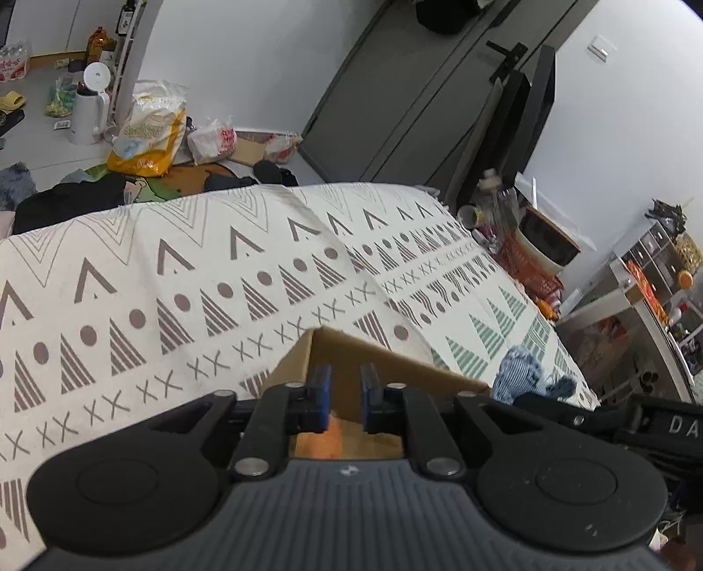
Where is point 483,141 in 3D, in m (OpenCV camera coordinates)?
(0.338, -0.377, 0.705)

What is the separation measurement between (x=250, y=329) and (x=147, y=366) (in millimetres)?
96

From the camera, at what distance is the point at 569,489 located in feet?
0.144

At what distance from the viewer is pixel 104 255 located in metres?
0.228

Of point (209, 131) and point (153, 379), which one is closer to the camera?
point (153, 379)

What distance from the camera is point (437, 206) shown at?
67.7cm

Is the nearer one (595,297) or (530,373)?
(530,373)

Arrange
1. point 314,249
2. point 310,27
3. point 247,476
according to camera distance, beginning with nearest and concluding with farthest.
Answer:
point 247,476 → point 314,249 → point 310,27

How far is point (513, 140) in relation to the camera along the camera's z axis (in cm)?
65.2

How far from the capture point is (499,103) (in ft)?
2.127

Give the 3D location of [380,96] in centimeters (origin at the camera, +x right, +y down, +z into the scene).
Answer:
(13.6, -83.3, 120.8)

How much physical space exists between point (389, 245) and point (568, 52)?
3.405ft

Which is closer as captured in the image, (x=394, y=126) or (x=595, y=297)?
(x=595, y=297)

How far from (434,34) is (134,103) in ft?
3.670

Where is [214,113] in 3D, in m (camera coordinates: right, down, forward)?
(-0.528, -0.706, 1.073)

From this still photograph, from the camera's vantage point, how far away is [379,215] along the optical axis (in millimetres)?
506

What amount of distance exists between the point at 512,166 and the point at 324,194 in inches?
19.63

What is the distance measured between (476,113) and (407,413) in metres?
1.213

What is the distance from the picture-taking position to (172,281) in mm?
254

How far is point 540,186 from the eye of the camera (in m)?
0.915

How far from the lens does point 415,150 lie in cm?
118.6

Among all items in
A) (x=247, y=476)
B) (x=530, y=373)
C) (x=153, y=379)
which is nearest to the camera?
(x=247, y=476)

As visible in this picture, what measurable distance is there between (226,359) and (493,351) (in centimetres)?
35.7
